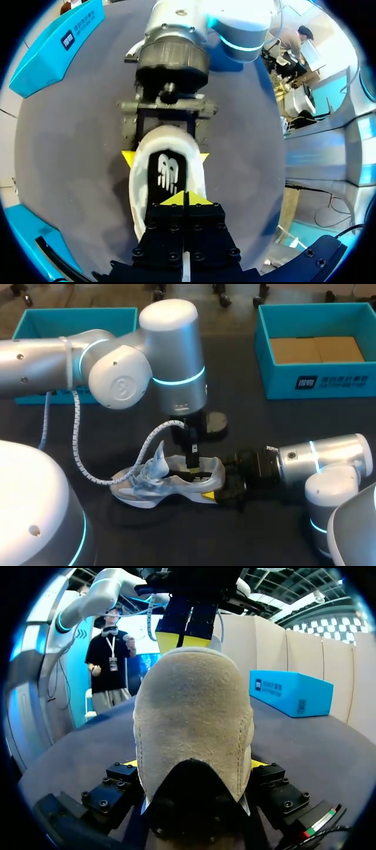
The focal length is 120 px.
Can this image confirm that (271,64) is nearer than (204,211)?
No

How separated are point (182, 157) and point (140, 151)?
0.07 metres

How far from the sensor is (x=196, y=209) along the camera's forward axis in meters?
0.08

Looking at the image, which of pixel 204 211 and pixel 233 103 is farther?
pixel 233 103

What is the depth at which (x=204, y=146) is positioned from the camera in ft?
0.57

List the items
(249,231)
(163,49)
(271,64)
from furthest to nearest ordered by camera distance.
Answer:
1. (271,64)
2. (249,231)
3. (163,49)

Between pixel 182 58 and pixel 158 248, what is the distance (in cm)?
12.5

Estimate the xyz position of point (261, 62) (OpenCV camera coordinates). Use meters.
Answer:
(0.278, -0.298, 0.324)

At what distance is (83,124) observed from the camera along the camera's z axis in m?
0.18

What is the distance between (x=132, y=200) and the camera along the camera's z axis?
0.11 m

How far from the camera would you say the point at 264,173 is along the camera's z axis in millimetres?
257

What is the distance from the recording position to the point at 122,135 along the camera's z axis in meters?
0.15

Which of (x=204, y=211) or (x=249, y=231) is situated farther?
(x=249, y=231)

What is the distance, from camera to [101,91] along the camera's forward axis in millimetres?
197

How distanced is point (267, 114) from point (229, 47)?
0.667 ft

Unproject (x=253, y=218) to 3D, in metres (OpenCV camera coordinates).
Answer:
(0.168, 0.186, 0.237)

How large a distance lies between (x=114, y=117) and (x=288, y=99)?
84.33 inches

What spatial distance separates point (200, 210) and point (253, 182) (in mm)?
223

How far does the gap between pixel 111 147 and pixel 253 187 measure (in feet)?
1.01

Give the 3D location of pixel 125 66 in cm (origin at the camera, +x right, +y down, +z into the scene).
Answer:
(-13.8, -17.2, 21.4)

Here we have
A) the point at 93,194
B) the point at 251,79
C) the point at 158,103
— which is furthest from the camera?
the point at 251,79

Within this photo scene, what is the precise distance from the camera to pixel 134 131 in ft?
0.49

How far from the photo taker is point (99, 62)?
20.0 centimetres
